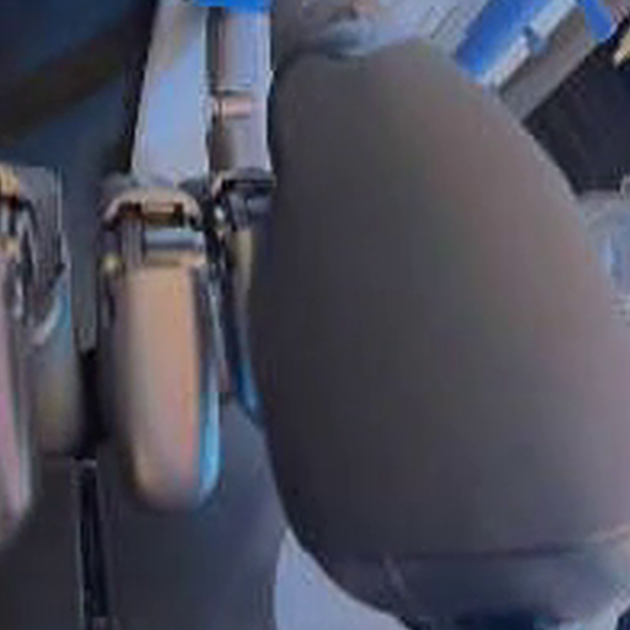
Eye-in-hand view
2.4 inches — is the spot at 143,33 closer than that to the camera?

No

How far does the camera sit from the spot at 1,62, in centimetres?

Approximately 9.0 centimetres

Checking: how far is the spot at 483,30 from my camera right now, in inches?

Approximately 6.9 inches

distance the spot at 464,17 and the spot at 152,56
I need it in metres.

Approximately 0.140 metres

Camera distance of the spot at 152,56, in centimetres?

Approximately 11.9 centimetres

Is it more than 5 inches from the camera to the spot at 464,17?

Yes

